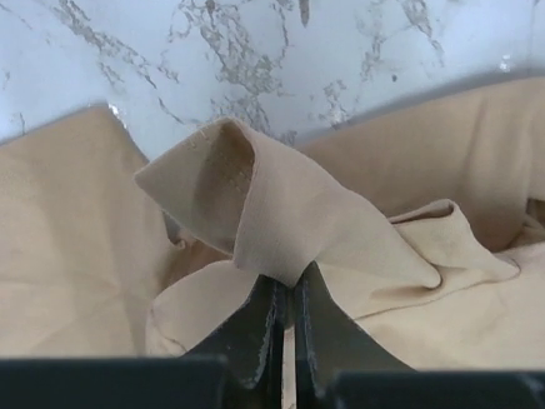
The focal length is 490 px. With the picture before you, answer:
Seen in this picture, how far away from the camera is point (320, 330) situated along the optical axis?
0.093 metres

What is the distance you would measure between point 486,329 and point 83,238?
0.239 meters

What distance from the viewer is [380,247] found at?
175 mm

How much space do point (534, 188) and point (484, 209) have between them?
0.032 m

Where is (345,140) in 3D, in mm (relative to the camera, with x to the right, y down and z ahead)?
(42, -36, 279)

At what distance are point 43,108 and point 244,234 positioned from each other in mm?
171

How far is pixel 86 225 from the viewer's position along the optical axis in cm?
27.4

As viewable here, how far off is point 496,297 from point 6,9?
0.295 meters

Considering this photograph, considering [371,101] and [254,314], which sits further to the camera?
[371,101]

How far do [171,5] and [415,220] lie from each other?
16.2 centimetres

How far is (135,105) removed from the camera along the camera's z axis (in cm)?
25.8

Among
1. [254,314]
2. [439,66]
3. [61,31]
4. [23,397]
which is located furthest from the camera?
[439,66]

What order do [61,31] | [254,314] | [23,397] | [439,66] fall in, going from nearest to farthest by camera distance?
[23,397] < [254,314] < [61,31] < [439,66]

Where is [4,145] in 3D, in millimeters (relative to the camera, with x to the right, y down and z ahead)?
(-136, -30, 255)

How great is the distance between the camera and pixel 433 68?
0.901ft

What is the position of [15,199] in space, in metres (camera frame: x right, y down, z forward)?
(-0.135, -0.003, 0.264)

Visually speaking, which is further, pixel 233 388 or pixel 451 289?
pixel 451 289

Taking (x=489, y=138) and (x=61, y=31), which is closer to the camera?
(x=61, y=31)

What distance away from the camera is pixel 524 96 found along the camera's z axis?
0.271 m

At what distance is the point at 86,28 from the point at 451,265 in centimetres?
21.8

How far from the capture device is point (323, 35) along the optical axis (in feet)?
0.855

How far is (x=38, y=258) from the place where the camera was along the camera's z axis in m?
0.276

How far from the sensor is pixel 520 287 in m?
0.273
